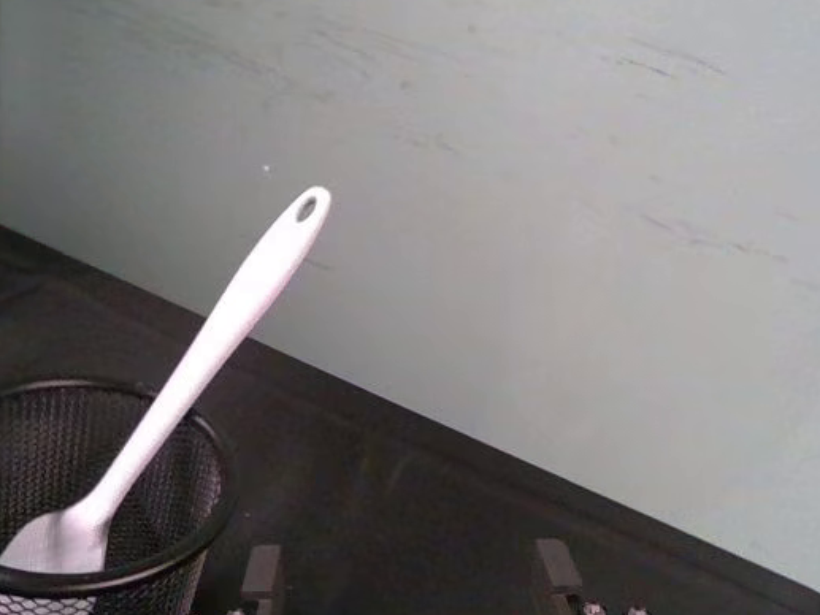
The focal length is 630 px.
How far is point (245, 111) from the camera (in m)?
0.728
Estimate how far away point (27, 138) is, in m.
0.836
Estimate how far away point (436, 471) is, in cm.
39.4
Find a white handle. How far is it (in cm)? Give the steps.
Location: (268, 267)
Endpoints: (89, 519), (325, 189)
Size in the image = sqrt((325 - 89)^2 + (519 - 189)^2) = 406 px
Actual size: about 13.6 cm
Distance from the camera = focal length * actual size / size in the image = 630 * 13.6 / 406 = 21.1 cm
